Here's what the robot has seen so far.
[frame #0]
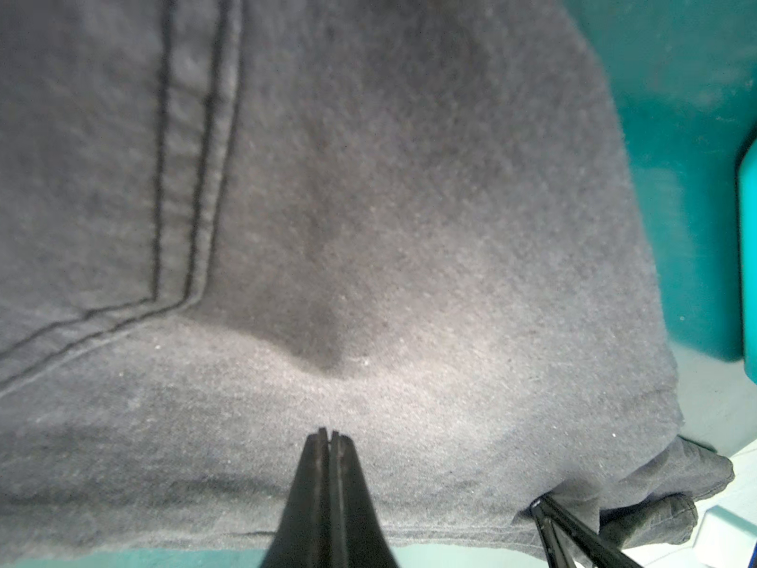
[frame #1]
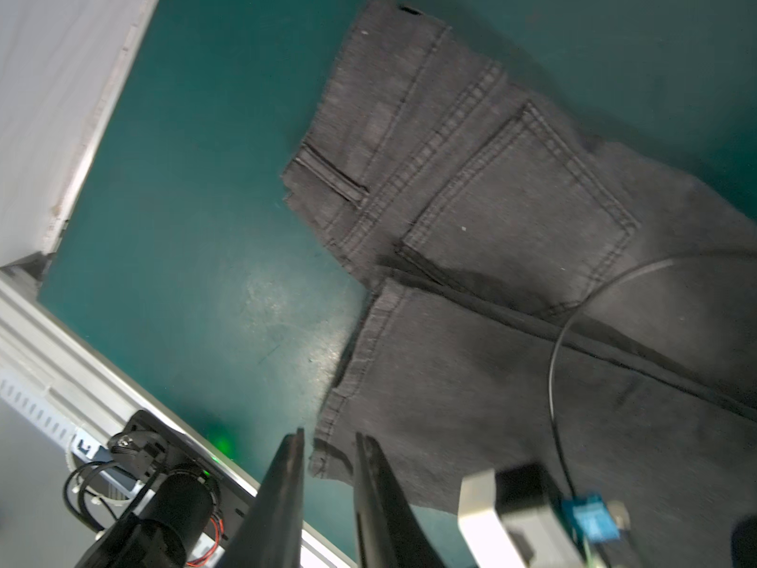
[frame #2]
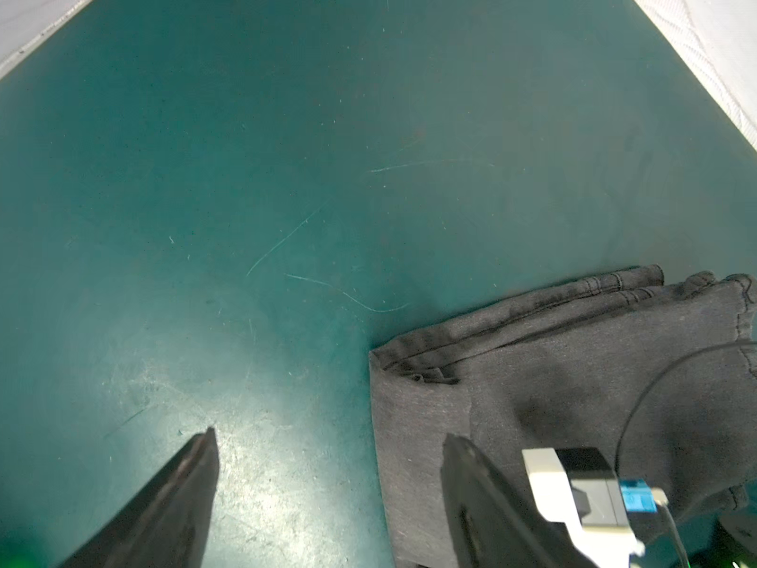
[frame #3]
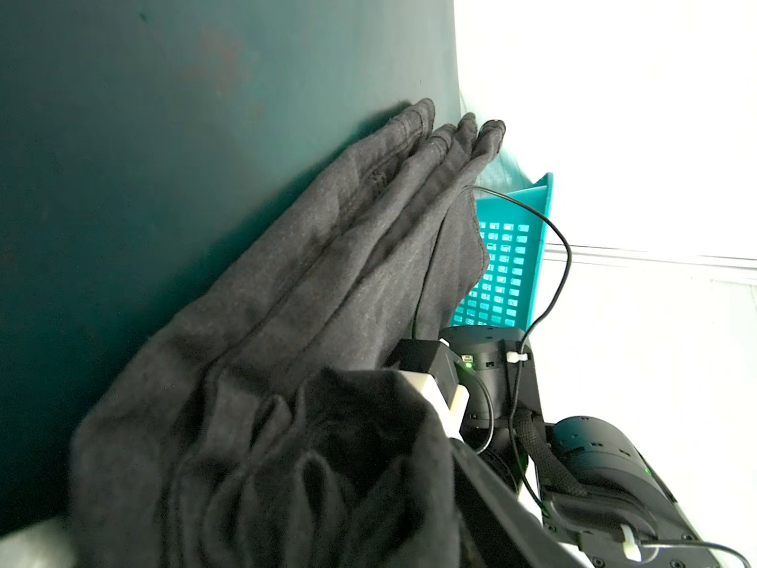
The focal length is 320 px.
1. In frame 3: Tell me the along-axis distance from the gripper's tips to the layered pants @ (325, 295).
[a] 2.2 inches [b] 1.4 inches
b
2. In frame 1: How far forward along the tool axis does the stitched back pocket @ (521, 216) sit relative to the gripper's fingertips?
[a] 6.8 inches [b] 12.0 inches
a
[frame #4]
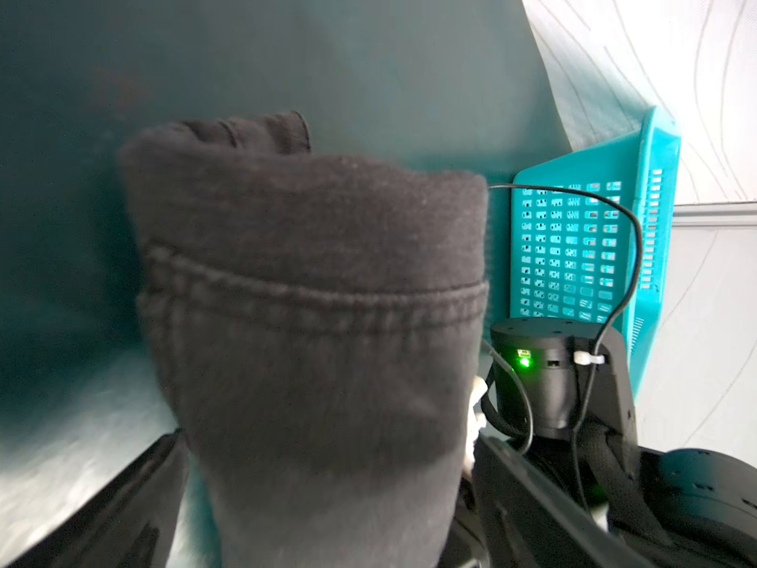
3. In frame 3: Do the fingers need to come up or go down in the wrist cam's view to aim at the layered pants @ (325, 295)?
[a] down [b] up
b
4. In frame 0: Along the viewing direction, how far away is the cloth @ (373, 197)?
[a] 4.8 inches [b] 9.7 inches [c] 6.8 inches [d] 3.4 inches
d
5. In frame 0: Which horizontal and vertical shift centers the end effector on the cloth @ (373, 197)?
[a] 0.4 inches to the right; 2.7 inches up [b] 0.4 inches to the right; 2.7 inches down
a
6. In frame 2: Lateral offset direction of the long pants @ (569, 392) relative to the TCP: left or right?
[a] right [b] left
a
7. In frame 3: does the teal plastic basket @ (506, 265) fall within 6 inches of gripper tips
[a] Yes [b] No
b
